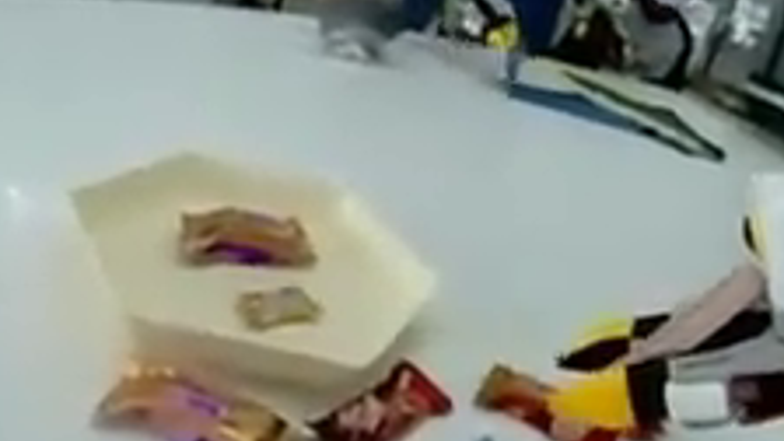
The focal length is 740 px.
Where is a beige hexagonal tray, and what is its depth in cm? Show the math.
Pixel: (372, 285)
Opposite edges: (87, 236), (422, 309)
Apparent span = √((422 - 87)² + (309 - 236)²) = 343 px
Actual span ≈ 19.5 cm
Depth = focal length · actual span / apparent span = 740 · 19.5 / 343 = 42.1 cm
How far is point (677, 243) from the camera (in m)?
0.730
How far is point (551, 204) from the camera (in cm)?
69.8
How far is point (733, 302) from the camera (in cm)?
31.9
